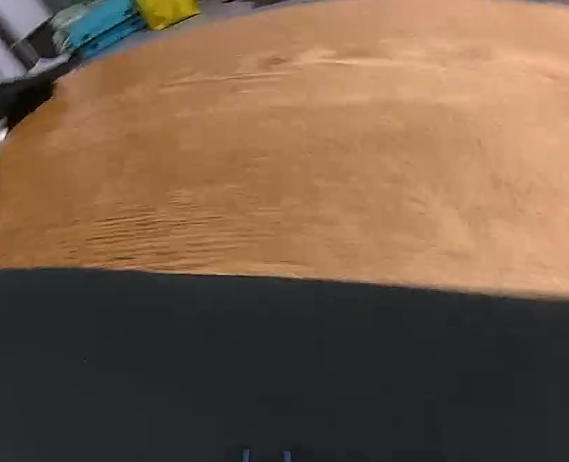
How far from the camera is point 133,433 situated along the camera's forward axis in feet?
0.393

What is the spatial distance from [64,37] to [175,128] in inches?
101.96

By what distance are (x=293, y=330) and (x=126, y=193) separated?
0.514ft

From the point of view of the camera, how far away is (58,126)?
0.391 meters

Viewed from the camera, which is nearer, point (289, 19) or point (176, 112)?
point (176, 112)

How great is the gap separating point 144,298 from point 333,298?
0.256 ft

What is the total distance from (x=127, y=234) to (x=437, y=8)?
0.329m

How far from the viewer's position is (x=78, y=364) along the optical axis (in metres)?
0.147

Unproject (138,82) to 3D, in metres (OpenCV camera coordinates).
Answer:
(-0.138, -0.154, 0.386)

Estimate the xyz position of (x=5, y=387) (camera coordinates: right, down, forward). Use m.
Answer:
(-0.124, 0.062, 0.148)

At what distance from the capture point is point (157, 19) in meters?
2.026

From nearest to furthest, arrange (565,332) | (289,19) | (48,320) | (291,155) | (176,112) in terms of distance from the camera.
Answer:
(565,332)
(48,320)
(291,155)
(176,112)
(289,19)

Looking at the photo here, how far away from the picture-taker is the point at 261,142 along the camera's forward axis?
0.237 meters

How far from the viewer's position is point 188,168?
24.0 centimetres

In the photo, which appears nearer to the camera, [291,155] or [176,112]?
[291,155]

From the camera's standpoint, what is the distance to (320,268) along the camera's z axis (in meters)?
0.164

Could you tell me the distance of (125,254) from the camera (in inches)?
8.09

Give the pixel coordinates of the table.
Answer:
(362, 138)
